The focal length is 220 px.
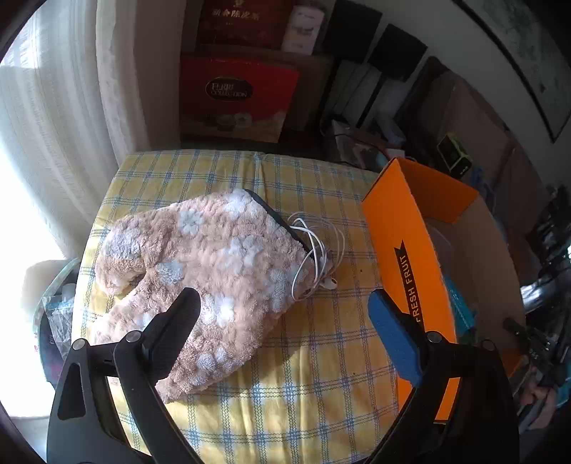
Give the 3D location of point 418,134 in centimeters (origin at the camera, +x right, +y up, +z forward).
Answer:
(55.8, 39.7, 72.4)

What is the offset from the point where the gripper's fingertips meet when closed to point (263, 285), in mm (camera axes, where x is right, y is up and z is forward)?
(-14, -5, 27)

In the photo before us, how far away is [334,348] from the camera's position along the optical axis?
189mm

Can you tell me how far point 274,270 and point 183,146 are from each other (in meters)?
0.523

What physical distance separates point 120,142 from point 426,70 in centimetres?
120.1

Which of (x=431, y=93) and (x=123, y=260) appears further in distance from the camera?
(x=431, y=93)

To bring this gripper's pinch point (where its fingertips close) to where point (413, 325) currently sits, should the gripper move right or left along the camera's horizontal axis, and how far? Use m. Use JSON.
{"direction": "right", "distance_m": 0.053}

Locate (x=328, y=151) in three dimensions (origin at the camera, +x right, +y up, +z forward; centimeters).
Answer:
(14.0, 24.5, 64.7)

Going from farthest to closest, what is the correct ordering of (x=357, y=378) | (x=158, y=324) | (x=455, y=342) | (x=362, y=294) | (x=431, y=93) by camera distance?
(x=431, y=93) > (x=362, y=294) > (x=357, y=378) > (x=455, y=342) > (x=158, y=324)

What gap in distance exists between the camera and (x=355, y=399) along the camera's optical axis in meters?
0.161

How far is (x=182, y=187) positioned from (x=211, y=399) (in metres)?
0.230

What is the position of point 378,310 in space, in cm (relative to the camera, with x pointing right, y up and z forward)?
(4.4, -3.7, 9.1)

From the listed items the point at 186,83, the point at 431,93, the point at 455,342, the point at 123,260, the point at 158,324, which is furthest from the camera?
the point at 431,93

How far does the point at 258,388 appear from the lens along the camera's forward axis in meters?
0.153

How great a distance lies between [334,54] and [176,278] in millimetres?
753

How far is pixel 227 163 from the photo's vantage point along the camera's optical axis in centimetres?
28.2

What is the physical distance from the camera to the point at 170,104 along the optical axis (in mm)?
347

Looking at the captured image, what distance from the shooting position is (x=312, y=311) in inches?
8.09

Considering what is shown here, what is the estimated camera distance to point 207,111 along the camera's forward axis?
0.501 meters

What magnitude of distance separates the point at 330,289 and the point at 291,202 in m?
0.116

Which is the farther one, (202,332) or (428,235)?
(428,235)

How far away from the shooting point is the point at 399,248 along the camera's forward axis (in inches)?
8.44

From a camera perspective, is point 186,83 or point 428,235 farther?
point 186,83

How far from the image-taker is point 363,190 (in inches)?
12.75

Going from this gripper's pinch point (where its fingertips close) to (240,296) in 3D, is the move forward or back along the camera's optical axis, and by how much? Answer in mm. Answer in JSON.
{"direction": "forward", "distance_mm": 23}

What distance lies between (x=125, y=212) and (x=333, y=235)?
25.2 centimetres

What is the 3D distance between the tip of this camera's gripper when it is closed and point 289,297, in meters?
0.036
